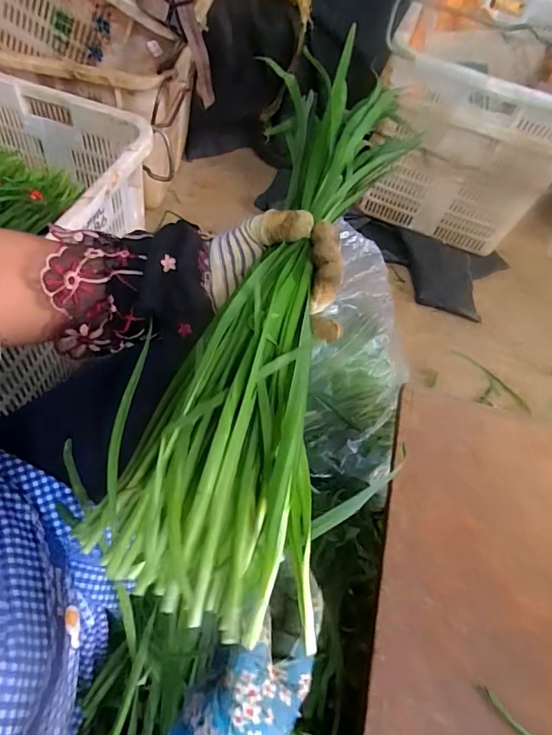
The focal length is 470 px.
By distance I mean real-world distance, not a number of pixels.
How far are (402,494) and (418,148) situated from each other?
0.837m

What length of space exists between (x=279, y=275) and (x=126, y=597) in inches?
12.24

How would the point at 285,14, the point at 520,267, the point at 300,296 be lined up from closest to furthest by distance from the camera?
the point at 300,296 < the point at 285,14 < the point at 520,267

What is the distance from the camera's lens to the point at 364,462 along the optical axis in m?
0.751

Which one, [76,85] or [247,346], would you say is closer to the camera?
[247,346]

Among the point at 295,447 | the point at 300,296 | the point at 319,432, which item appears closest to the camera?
the point at 295,447

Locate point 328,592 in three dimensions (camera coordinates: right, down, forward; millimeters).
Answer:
(53, 229, 501)

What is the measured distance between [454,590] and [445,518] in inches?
2.36

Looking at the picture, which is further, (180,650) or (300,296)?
(180,650)

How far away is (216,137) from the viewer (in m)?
1.228

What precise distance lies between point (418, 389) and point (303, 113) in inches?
11.98

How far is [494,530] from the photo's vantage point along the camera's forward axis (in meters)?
0.455

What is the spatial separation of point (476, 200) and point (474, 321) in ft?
0.932

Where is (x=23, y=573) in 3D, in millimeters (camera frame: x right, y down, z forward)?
(-167, 135, 317)

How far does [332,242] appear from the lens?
1.064ft

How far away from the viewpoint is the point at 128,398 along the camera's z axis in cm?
30.4

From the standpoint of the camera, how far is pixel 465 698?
382 mm

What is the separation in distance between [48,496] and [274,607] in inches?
7.66

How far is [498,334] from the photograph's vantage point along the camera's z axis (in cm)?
107.6

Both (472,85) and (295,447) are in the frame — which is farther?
(472,85)

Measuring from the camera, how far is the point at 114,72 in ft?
2.671

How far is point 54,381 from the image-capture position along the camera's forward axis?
0.436m

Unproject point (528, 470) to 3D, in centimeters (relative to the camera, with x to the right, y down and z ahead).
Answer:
(25.6, 10.2, 49.1)
